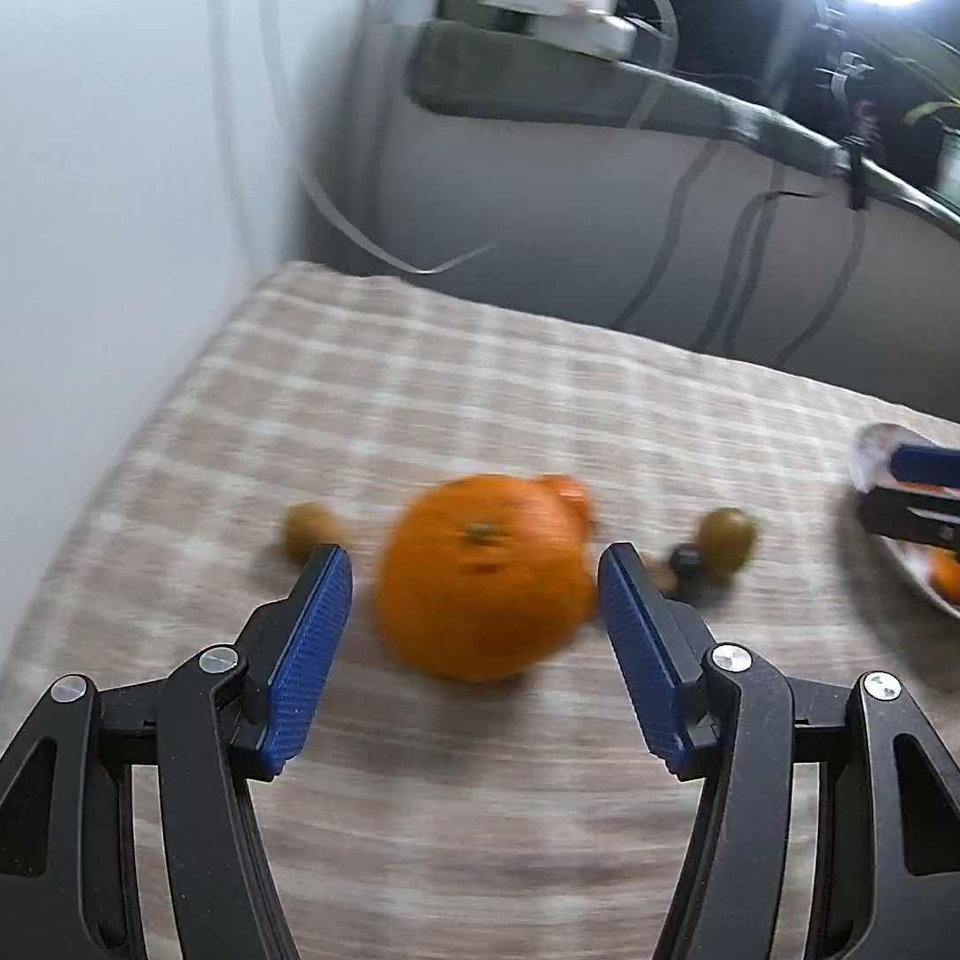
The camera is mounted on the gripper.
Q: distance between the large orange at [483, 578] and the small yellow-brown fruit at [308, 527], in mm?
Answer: It comes to 77 mm.
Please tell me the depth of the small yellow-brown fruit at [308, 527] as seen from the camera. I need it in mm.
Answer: The depth is 195 mm.
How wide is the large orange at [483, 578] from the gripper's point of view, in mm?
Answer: It's about 70 mm across.
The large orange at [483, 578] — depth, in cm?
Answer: 15.5 cm.
